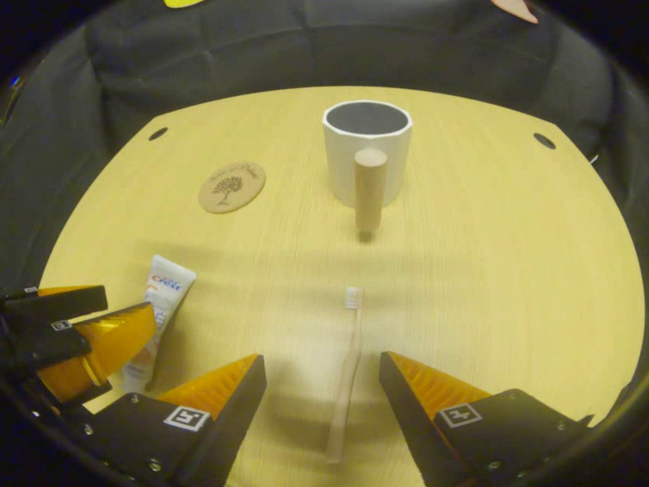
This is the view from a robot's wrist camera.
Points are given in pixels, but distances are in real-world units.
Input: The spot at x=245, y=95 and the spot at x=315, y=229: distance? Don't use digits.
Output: fifty centimetres
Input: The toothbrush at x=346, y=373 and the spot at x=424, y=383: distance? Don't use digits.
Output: nine centimetres
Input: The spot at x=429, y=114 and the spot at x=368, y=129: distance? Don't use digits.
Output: twenty-three centimetres
